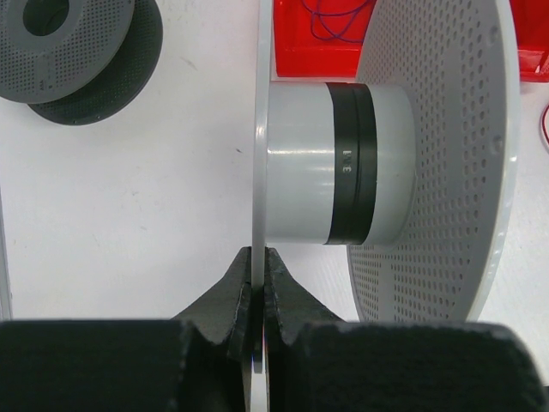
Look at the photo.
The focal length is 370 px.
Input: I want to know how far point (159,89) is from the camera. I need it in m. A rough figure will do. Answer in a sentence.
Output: Point (159,89) appears at a camera distance of 0.42 metres.
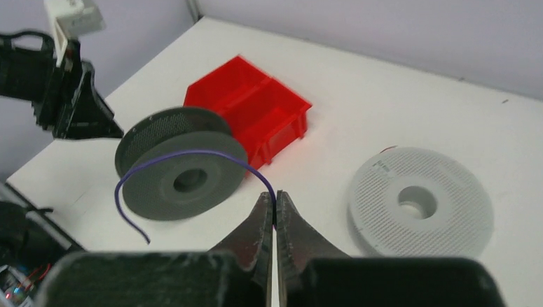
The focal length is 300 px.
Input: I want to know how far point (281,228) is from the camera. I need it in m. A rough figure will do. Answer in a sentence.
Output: Point (281,228) appears at a camera distance of 0.09 metres.
